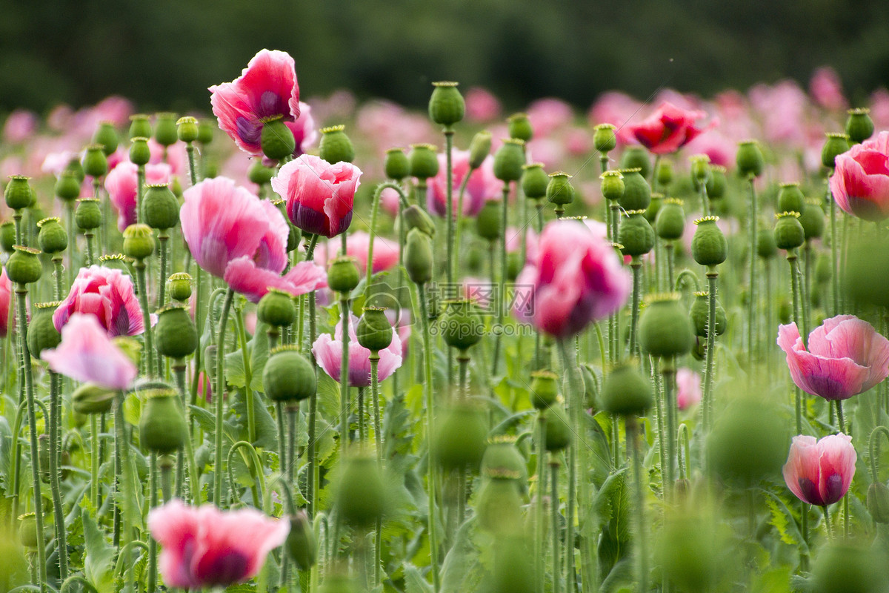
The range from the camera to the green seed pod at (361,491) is 91.2 centimeters.
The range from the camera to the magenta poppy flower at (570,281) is 90.0 centimeters.
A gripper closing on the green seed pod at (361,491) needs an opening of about 3.2 centimeters.
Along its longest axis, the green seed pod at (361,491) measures 4.7 centimeters.
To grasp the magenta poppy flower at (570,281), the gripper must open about 7.2 centimeters.
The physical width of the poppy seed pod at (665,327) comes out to 3.6 centimeters.
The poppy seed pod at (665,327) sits 95.7 centimeters from the camera.
